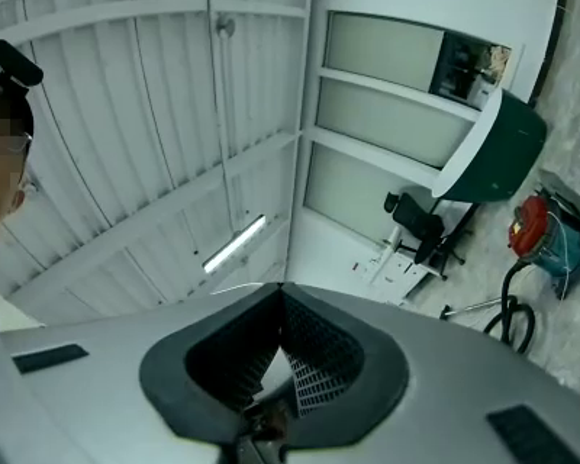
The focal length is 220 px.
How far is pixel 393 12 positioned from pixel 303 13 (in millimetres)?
1029

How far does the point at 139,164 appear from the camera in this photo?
62.19 inches

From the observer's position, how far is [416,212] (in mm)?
2689

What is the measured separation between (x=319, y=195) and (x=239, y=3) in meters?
3.244

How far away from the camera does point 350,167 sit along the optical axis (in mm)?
3249

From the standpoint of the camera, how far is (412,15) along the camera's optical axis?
1.365m

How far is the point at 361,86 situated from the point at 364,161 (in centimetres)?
109.0

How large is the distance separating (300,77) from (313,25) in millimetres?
718

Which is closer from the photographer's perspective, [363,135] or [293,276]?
[363,135]

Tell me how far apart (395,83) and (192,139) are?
2.444 m

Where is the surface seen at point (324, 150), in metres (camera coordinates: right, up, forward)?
(0.564, 1.296, 3.322)

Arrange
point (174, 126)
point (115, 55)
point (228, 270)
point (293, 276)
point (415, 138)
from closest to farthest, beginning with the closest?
point (115, 55) → point (174, 126) → point (415, 138) → point (228, 270) → point (293, 276)

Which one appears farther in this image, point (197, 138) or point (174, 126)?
point (197, 138)

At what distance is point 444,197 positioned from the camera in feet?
6.287

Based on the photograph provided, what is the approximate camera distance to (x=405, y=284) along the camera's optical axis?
10.653 ft

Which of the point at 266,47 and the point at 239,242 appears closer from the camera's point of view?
the point at 266,47

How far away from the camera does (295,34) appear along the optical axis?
2.004m

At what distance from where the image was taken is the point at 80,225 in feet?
4.593

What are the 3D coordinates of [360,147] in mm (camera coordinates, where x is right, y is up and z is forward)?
(990, 1134, 2791)

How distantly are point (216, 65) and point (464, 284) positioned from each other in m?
3.051

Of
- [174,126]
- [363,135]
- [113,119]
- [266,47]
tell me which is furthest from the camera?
[363,135]

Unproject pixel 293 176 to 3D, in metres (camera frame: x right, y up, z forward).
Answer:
(0.068, 0.954, 3.684)

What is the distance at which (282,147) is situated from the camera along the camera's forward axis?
9.576 ft
